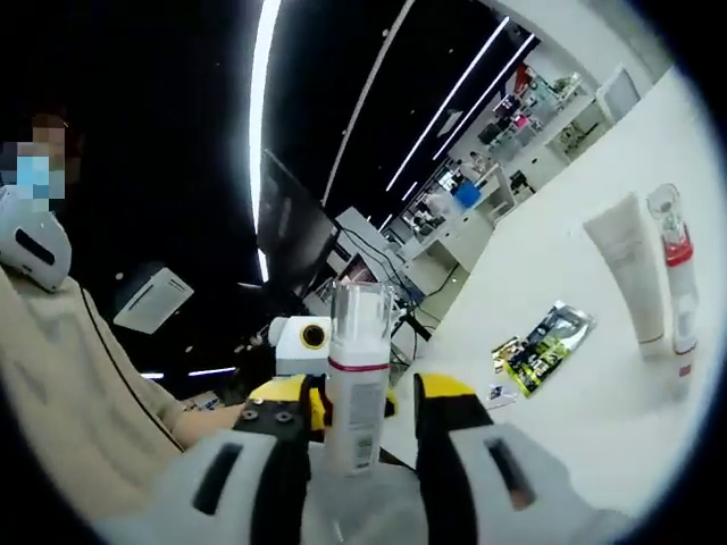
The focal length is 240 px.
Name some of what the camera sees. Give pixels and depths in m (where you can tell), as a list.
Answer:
- tube (627, 278)
- packet (545, 338): 0.298 m

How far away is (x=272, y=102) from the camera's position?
1.825m

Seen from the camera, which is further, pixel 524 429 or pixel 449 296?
pixel 449 296

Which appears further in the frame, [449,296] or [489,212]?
[449,296]

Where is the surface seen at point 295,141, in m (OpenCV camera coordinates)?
(-0.816, -1.615, 2.573)

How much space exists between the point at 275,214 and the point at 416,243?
352.6 cm

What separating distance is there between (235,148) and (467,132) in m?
4.995

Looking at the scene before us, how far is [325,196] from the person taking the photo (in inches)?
162.65

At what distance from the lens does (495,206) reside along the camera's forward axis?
241.4cm

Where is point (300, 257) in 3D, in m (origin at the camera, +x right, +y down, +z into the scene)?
(-0.222, -0.052, 0.846)

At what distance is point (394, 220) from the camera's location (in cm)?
540.0

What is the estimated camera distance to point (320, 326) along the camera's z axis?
24.0cm

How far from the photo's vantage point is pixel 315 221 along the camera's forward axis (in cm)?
65.1

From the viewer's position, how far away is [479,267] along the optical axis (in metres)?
0.890

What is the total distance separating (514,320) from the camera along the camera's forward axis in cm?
42.8

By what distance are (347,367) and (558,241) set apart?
644 millimetres

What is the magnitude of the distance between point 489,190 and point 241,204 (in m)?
3.023

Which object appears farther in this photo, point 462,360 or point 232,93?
point 232,93
